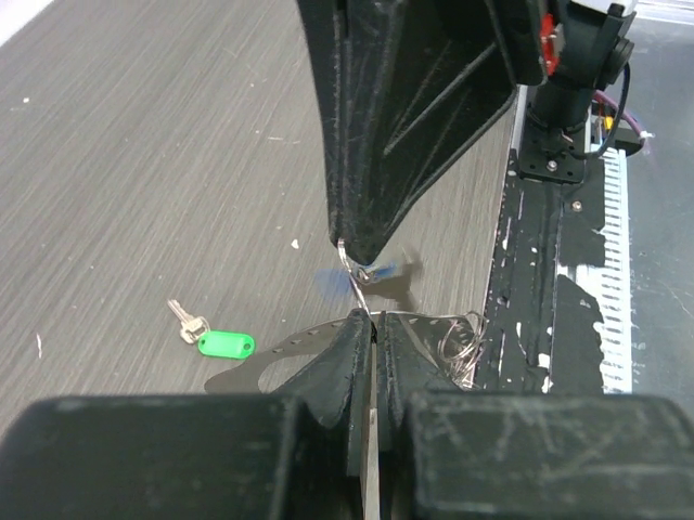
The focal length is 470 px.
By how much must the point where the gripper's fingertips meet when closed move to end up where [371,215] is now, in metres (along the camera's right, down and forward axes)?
(0.000, -0.033, -0.004)

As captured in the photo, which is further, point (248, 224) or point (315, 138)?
point (315, 138)

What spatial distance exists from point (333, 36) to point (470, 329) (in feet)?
1.062

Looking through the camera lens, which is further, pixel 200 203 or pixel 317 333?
pixel 200 203

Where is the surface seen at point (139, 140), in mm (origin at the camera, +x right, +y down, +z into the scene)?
(-243, -141, 567)

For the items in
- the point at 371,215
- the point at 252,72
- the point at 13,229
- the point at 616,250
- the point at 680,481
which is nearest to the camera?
the point at 680,481

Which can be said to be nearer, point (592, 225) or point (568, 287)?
point (568, 287)

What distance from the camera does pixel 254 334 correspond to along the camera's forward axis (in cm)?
42.1

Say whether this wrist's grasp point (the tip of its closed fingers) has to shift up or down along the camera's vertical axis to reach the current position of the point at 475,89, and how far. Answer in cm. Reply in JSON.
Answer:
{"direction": "up", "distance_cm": 7.5}

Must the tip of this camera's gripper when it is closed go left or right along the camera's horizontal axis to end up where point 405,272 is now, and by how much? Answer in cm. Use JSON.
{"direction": "right", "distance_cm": 4.8}

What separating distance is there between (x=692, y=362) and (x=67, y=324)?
551 mm

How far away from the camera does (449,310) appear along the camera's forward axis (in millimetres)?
421

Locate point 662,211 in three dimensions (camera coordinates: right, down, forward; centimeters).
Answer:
(32.8, -5.0, 46.3)

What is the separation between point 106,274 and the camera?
46.6 centimetres

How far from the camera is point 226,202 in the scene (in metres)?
0.505

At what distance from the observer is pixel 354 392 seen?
85 millimetres

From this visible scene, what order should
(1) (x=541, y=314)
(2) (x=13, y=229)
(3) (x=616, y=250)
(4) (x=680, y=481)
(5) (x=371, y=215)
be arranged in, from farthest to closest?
(2) (x=13, y=229), (3) (x=616, y=250), (1) (x=541, y=314), (5) (x=371, y=215), (4) (x=680, y=481)

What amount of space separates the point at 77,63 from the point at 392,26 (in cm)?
69.1

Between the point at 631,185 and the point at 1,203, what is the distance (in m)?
0.679

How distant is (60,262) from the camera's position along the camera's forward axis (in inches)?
18.82

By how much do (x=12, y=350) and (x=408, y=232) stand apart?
1.227 ft

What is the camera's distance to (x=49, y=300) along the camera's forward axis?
0.455 meters

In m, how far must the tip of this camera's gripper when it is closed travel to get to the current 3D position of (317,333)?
0.273

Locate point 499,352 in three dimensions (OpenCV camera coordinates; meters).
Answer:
(0.131, 0.080, 0.395)

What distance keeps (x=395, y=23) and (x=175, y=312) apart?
0.379 m

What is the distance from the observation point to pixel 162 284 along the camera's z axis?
0.456 metres

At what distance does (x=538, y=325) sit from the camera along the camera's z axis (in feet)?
1.330
